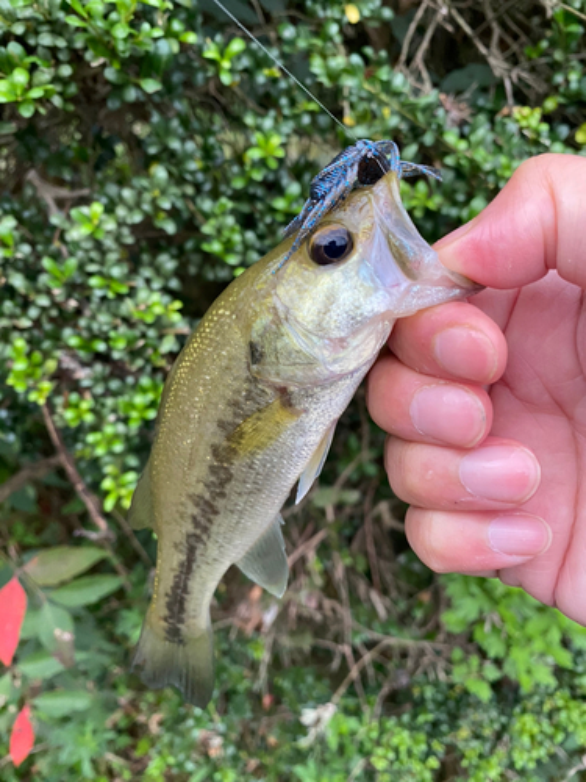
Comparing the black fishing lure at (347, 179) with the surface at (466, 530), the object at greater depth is the surface at (466, 530).
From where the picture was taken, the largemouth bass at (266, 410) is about 14.3 cm away.
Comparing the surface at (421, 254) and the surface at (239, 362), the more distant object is the surface at (239, 362).
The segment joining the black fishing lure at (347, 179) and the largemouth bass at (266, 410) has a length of 6.1 cm.
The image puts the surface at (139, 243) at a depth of 19.5 cm.
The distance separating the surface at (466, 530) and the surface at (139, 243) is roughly 14.7 cm.
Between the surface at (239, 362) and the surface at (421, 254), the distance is 5.3 cm.
